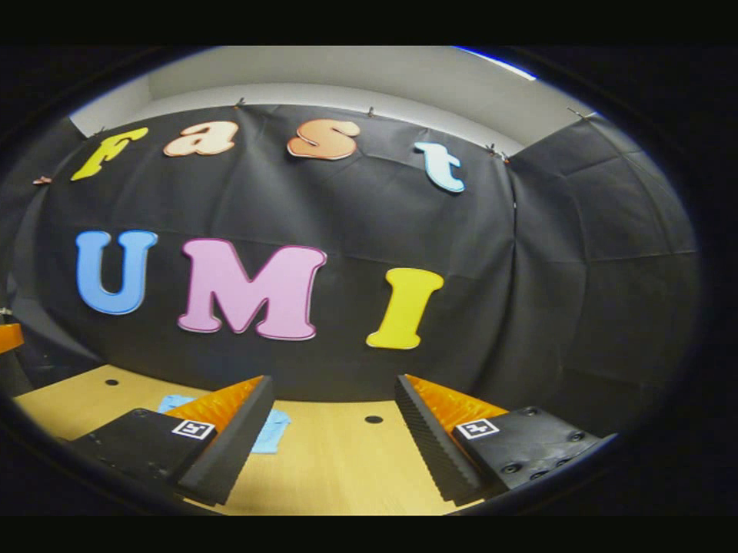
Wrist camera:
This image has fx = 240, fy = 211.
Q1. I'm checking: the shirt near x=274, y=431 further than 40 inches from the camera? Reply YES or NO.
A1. NO

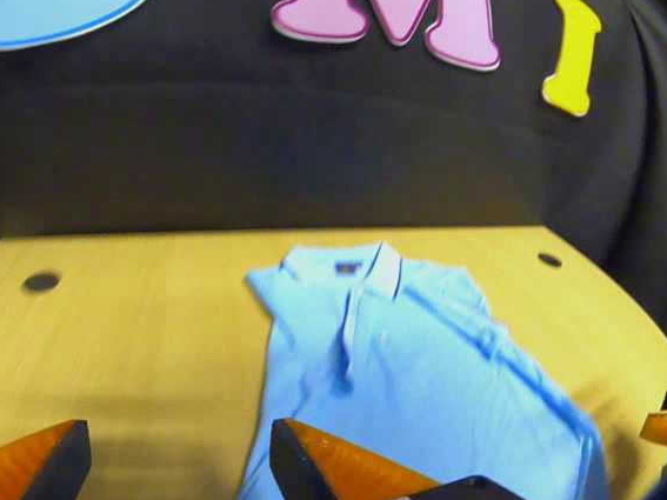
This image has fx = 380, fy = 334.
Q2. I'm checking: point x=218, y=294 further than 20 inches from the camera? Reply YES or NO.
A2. NO

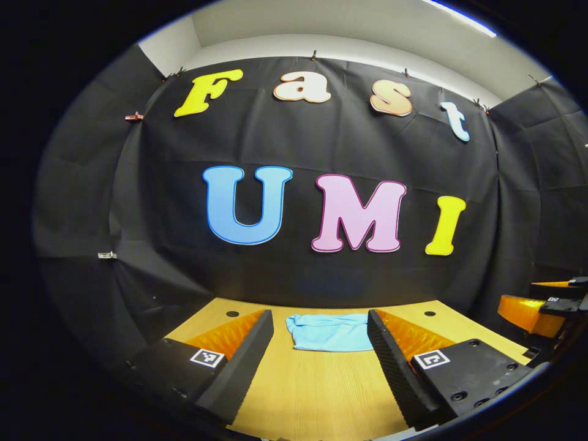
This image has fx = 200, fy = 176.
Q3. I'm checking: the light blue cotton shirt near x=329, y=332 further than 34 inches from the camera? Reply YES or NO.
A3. NO

